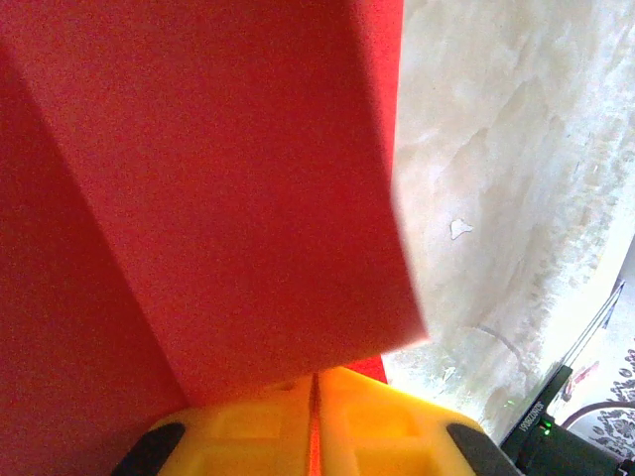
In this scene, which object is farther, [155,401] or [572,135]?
[572,135]

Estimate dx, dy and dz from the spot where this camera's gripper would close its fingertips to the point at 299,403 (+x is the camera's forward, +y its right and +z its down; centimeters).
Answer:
(-2.2, -0.3, -0.5)

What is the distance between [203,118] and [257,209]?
0.02 meters

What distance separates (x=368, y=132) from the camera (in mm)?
73

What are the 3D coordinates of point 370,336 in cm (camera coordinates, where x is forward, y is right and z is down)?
(8.6, 1.3, 2.1)

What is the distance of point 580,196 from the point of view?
0.22 metres

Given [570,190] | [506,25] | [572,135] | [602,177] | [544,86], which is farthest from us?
[602,177]

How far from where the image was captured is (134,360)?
6.0 centimetres

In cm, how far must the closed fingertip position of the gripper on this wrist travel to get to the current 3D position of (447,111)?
7.5

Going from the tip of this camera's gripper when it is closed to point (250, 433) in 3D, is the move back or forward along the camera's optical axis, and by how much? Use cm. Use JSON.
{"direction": "back", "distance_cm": 3.0}

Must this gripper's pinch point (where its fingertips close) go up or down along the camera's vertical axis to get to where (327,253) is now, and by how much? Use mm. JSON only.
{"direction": "up", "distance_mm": 32}

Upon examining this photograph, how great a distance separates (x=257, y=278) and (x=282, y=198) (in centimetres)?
1.4

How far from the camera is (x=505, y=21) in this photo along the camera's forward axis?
10.2cm

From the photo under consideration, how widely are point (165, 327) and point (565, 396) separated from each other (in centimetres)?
51.4

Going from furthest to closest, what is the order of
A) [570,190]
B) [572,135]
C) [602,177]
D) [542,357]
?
1. [542,357]
2. [602,177]
3. [570,190]
4. [572,135]

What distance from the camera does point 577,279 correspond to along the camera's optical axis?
0.29 m

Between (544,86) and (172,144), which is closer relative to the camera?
(172,144)

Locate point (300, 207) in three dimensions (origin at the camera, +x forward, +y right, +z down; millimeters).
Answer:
(66, -2, -6)

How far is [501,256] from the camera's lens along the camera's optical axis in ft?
0.52

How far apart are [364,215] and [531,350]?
0.809ft

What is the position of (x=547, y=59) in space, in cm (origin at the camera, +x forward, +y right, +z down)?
(12.7, 7.8, -6.0)

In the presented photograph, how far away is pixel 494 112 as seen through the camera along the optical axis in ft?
0.37

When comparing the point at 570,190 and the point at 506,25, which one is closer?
the point at 506,25

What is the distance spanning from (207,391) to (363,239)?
4.1cm

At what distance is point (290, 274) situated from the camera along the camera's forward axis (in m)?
0.07

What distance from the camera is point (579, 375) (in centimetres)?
49.3
